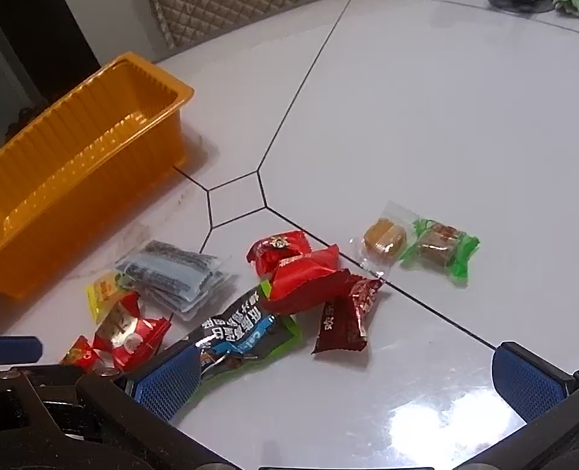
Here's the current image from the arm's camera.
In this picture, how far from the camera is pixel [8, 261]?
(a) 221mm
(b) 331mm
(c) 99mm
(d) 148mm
b
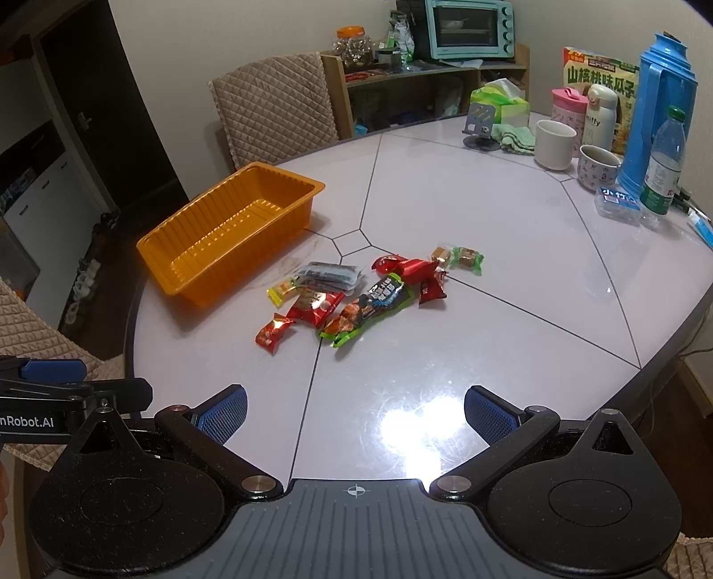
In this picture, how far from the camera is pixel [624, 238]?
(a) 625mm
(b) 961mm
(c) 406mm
c
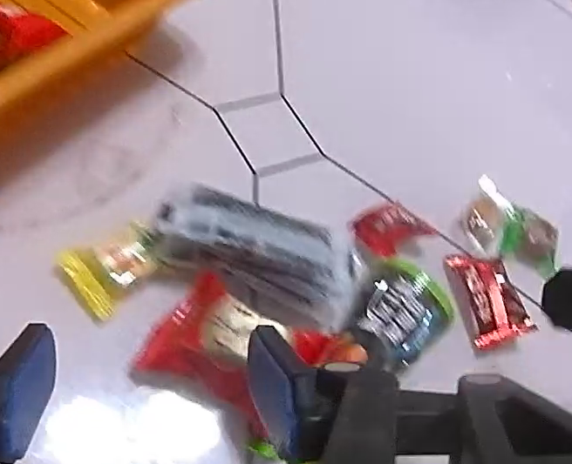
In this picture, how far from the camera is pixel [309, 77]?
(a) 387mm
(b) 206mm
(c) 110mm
a
